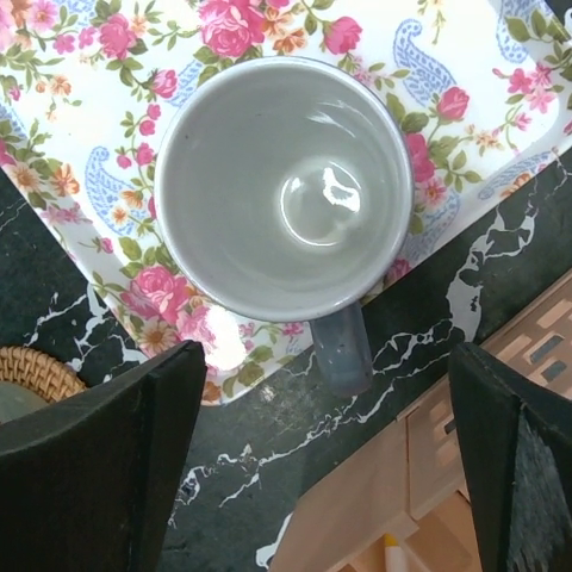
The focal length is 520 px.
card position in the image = not in this picture
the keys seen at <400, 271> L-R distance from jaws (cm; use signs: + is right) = not in frame
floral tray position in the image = <495, 54>
